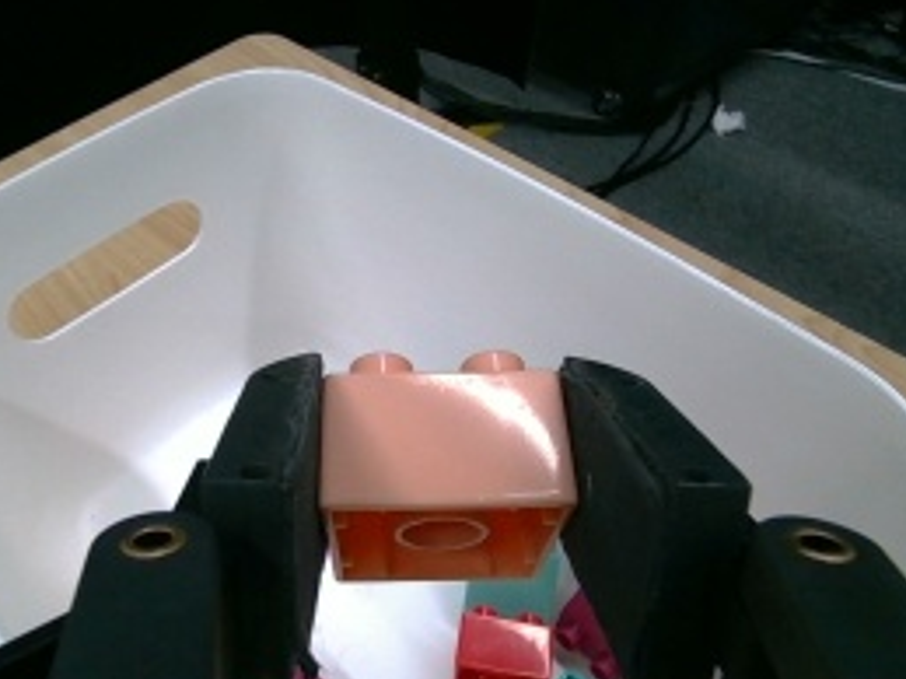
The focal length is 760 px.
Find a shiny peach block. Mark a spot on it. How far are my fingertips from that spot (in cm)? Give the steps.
Where the fingertips would meet: at (439, 439), depth ≈ 11.2 cm
Shiny peach block: at (446, 456), depth ≈ 9.9 cm
Forward = object depth − fingertip depth = 9.9 − 11.2 = -1.3 cm
Right of the fingertips ≈ 0.0 cm
Down from the fingertips ≈ 0.1 cm
Distance = √(forward² + right² + down²) = √((-1.3)² + 0.0² + 0.1²) = 1.3 cm
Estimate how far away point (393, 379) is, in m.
0.109
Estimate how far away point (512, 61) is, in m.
1.589
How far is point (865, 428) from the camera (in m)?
0.182
